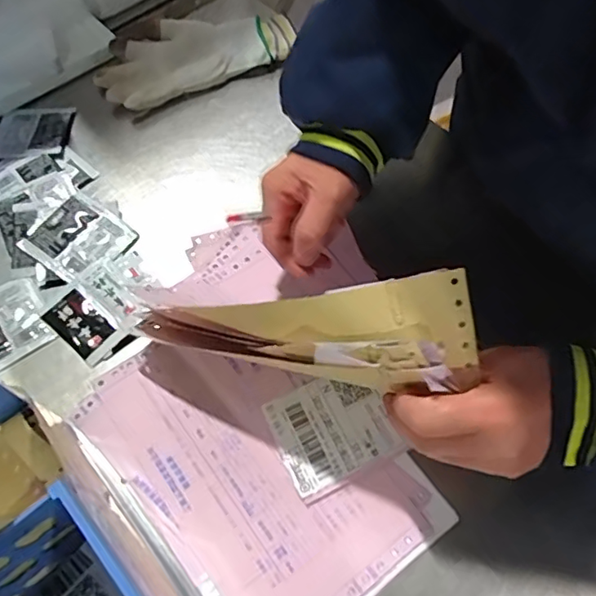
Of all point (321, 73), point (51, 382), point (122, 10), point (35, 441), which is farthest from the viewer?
point (122, 10)

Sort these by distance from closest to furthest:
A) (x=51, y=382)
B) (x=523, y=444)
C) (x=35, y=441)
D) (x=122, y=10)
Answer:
1. (x=523, y=444)
2. (x=35, y=441)
3. (x=51, y=382)
4. (x=122, y=10)

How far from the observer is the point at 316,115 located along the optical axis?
382mm

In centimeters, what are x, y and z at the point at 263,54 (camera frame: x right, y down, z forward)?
(-3.7, -26.1, 58.2)

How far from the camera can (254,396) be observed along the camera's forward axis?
42.5 centimetres

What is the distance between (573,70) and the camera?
200 mm

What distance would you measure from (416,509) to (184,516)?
0.16 m

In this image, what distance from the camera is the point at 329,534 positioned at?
377mm

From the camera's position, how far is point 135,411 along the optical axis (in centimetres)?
41.9

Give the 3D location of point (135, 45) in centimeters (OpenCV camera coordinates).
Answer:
(-17.4, -27.1, 58.2)

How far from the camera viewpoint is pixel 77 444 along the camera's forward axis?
1.308 ft

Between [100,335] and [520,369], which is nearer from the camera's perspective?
[520,369]

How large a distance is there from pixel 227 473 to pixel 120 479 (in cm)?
7.8

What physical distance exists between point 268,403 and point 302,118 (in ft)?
0.70

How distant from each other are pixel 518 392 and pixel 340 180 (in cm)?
18.1

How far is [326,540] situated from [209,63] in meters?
0.47

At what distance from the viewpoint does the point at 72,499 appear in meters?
0.27

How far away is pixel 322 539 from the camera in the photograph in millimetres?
376

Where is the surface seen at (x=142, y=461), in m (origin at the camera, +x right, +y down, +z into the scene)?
(-0.115, 0.121, 0.402)

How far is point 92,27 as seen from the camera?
0.60m

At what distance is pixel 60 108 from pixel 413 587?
54.6cm

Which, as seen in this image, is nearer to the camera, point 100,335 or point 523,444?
point 523,444

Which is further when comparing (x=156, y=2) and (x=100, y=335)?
(x=156, y=2)
